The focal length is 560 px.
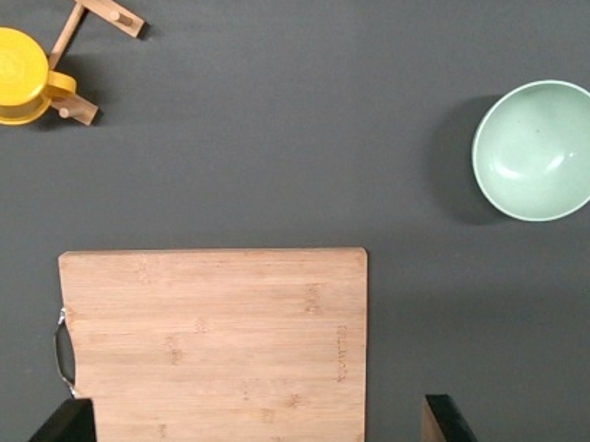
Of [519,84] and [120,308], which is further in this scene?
[120,308]

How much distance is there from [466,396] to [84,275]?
1.483 feet

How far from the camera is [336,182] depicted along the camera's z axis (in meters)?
0.592

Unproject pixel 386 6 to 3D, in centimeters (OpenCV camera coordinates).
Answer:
(9.1, -21.2, 55.2)

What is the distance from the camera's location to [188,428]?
64.7cm

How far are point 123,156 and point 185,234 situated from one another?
105mm

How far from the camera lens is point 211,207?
0.599 meters

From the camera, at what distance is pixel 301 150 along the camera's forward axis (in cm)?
58.5

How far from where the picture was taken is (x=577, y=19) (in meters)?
0.554

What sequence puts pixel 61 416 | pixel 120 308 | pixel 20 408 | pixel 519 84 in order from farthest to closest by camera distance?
pixel 20 408, pixel 120 308, pixel 519 84, pixel 61 416

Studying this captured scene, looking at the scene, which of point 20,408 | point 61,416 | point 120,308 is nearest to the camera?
point 61,416

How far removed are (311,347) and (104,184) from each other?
0.285 metres

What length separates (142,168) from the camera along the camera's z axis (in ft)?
1.937

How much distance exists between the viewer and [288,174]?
1.937ft

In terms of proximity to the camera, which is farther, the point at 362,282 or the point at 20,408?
the point at 20,408

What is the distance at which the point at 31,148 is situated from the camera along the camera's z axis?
58.7 cm

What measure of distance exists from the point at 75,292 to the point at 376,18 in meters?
0.429

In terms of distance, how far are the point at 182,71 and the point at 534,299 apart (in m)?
0.451

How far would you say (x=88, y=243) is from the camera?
1.999 feet

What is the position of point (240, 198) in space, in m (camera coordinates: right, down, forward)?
(-0.057, -0.024, 0.597)

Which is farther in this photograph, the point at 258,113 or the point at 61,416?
the point at 258,113

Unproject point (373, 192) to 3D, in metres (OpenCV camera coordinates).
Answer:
(0.083, -0.030, 0.595)

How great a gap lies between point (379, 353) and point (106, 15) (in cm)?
45.6
